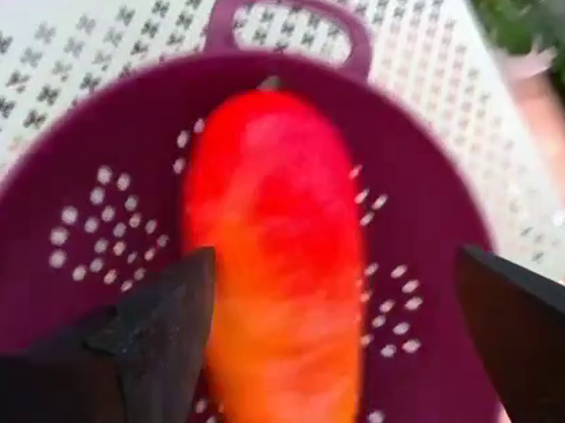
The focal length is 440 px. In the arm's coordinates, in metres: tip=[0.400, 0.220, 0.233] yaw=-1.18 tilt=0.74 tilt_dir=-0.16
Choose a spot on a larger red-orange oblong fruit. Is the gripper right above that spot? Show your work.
Larger red-orange oblong fruit: at (273, 241)
Where the gripper would land: (308, 264)
Offset right in the image ~ -0.011 m
Offset up in the image ~ 0.005 m
Image right, in the arm's axes = (cos(yaw), sin(yaw)) = (cos(-1.18), sin(-1.18)) = (0.381, -0.925)
Image up, in the arm's axes = (-sin(yaw), cos(yaw)) = (0.925, 0.381)
Move = offset right * image right + offset up * image up = -0.011 * (0.381, -0.925) + 0.005 * (0.925, 0.381) = (0.000, 0.012) m
Target = tip + move = (0.400, 0.220) + (0.000, 0.012) = (0.400, 0.232) m
Length of the move = sqrt(0.000**2 + 0.012**2) = 0.012 m
Lined up (within 0.02 m)? 0.012 < 0.02, so yes
